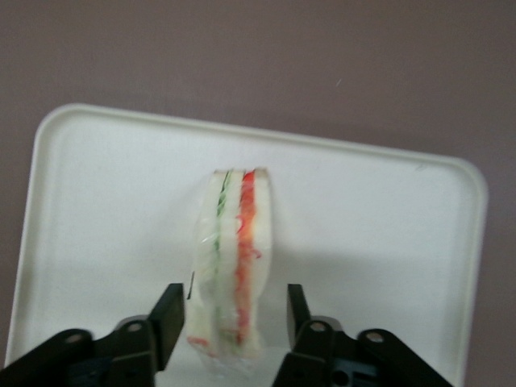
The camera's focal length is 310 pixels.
fingers to the pale triangular sandwich how far
=> 3.9 cm
Would you say the flat cream rectangular tray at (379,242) is left or right of the gripper?
=> Right
Along the direction of approach, how far does the flat cream rectangular tray lie ahead of the tips?
=> 10.5 cm
